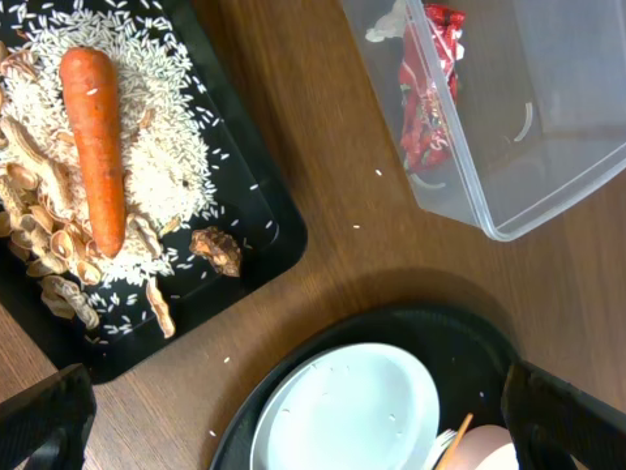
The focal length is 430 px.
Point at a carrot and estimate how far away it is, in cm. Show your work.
Position in the image: (88, 69)
Opposite edges: (85, 49), (108, 256)
Span in the image = √((108 - 85)² + (256 - 49)²) = 208 px
Real span ≈ 12.9 cm
Depth = focal length · real span / span in the image = 430 · 12.9 / 208 = 26.7 cm
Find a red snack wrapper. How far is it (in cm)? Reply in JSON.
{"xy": [424, 141], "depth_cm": 31.3}
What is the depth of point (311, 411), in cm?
37.7
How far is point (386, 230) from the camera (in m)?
0.375
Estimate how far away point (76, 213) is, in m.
0.276
